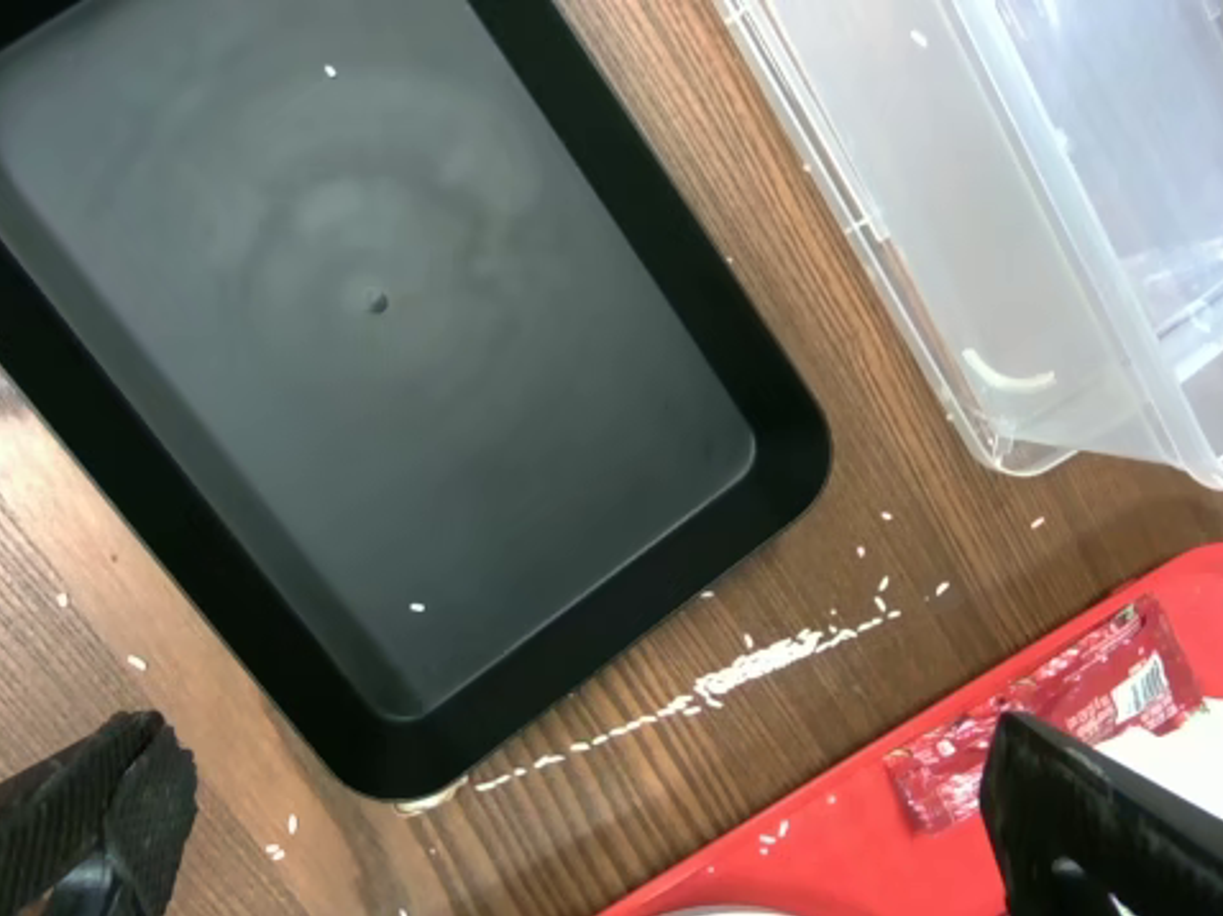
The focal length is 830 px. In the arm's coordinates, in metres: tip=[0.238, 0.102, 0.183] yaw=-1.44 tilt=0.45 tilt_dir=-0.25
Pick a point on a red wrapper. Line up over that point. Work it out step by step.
Red wrapper: pixel (1116, 681)
Going straight down, the gripper lands at: (484, 535)
Gap right in the picture ≈ 0.252 m
Gap up in the picture ≈ -0.062 m
Picture right, in the arm's axes = (cos(yaw), sin(yaw)) = (cos(-1.44), sin(-1.44)) = (0.130, -0.991)
Picture up, in the arm's axes = (-sin(yaw), cos(yaw)) = (0.991, 0.130)
Move = gap right × picture right + gap up × picture up = 0.252 × (0.130, -0.991) + (-0.062) × (0.991, 0.130) = (-0.029, -0.258) m
Target = tip + move = (0.238, 0.102) + (-0.029, -0.258) = (0.209, -0.156) m
Distance to move = √((-0.029)² + (-0.258)²) = 0.260 m
Already lined up (within 0.02 m)? 0.260 ≥ 0.02, so no
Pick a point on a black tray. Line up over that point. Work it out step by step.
Black tray: pixel (305, 234)
Going straight down, the gripper lands at: (484, 535)
Gap right in the picture ≈ -0.059 m
Gap up in the picture ≈ 0.101 m
Picture right, in the arm's axes = (cos(yaw), sin(yaw)) = (cos(-1.44), sin(-1.44)) = (0.130, -0.991)
Picture up, in the arm's axes = (-sin(yaw), cos(yaw)) = (0.991, 0.130)
Move = gap right × picture right + gap up × picture up = -0.059 × (0.130, -0.991) + 0.101 × (0.991, 0.130) = (0.092, 0.072) m
Target = tip + move = (0.238, 0.102) + (0.092, 0.072) = (0.330, 0.174) m
Distance to move = √(0.092² + 0.072²) = 0.117 m
Already lined up (within 0.02 m)? 0.117 ≥ 0.02, so no
